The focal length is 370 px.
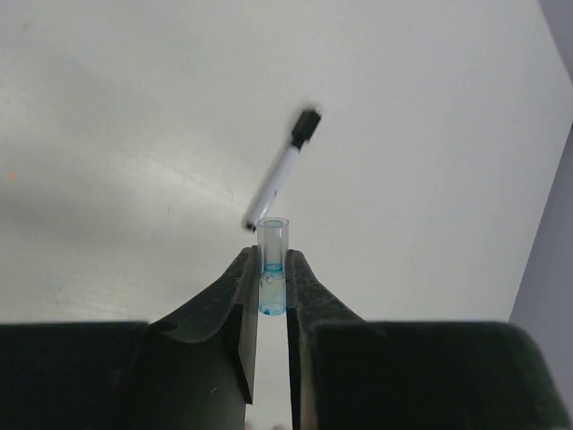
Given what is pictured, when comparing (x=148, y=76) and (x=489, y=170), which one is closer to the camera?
(x=148, y=76)

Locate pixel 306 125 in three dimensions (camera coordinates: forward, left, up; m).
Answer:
(0.278, -0.016, 0.068)

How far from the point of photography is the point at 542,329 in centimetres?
60.8

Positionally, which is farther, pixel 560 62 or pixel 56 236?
pixel 560 62

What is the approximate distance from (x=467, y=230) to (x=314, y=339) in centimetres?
48.8

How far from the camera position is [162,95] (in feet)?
0.730

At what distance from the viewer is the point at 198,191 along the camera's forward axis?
0.246 m

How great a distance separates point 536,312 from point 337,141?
1.801 ft

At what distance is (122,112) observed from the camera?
211mm

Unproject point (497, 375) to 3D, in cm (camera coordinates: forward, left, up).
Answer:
(3.1, -1.8, -1.4)

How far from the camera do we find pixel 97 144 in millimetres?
206

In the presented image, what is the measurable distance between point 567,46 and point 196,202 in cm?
60.4

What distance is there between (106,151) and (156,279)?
8.6 cm

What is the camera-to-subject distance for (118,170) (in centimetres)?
21.5

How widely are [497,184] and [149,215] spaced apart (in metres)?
0.466

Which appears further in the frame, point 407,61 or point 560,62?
point 560,62

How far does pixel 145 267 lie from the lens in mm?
233

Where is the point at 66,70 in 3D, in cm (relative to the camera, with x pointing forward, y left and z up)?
(19.2, 11.6, 7.6)

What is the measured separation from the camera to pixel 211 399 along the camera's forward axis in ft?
0.201

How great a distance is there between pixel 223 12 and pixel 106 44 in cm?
7.8

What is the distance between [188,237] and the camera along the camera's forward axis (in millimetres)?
247

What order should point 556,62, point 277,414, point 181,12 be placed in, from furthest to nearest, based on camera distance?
point 556,62, point 277,414, point 181,12

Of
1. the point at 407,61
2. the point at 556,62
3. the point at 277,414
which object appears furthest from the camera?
the point at 556,62
